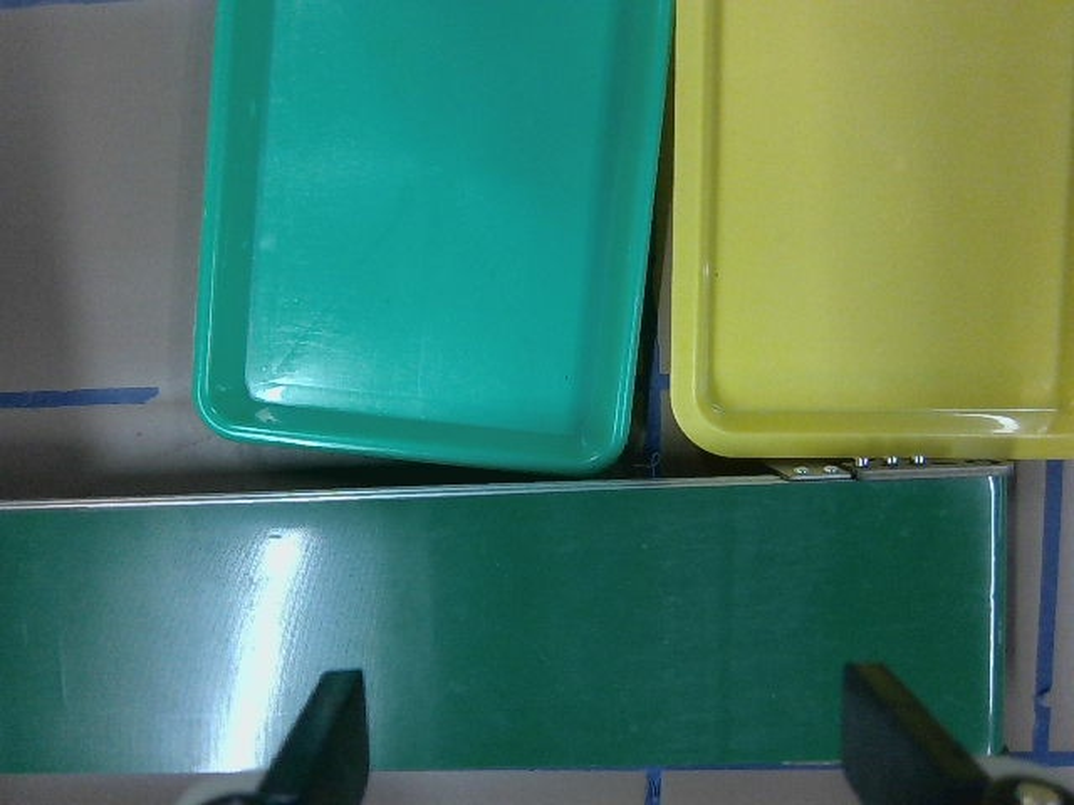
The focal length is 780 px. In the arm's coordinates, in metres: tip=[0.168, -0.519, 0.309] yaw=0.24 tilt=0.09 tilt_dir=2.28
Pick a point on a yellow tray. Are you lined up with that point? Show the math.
Yellow tray: pixel (875, 294)
Going straight down, the gripper lands at: (585, 500)
Error right in the picture ≈ 0.170 m
Error up in the picture ≈ 0.107 m
Picture right, in the arm's axes = (cos(yaw), sin(yaw)) = (cos(0.24), sin(0.24)) = (0.971, 0.238)
Picture up, in the arm's axes = (-sin(yaw), cos(yaw)) = (-0.238, 0.971)
Move = error right * picture right + error up * picture up = 0.170 * (0.971, 0.238) + 0.107 * (-0.238, 0.971) = (0.140, 0.144) m
Goal = tip + move = (0.168, -0.519) + (0.140, 0.144) = (0.308, -0.375) m
Distance to move = sqrt(0.140^2 + 0.144^2) = 0.201 m
Lined up (within 0.02 m)? 0.201 >= 0.02, so no
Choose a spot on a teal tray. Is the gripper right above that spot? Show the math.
Teal tray: pixel (430, 176)
Going straight down, the gripper lands at: (585, 500)
Error right in the picture ≈ -0.086 m
Error up in the picture ≈ 0.183 m
Picture right, in the arm's axes = (cos(yaw), sin(yaw)) = (cos(0.24), sin(0.24)) = (0.971, 0.238)
Picture up, in the arm's axes = (-sin(yaw), cos(yaw)) = (-0.238, 0.971)
Move = error right * picture right + error up * picture up = -0.086 * (0.971, 0.238) + 0.183 * (-0.238, 0.971) = (-0.127, 0.157) m
Goal = tip + move = (0.168, -0.519) + (-0.127, 0.157) = (0.041, -0.362) m
Distance to move = sqrt((-0.127)^2 + 0.157^2) = 0.202 m
Lined up (within 0.02 m)? 0.202 >= 0.02, so no
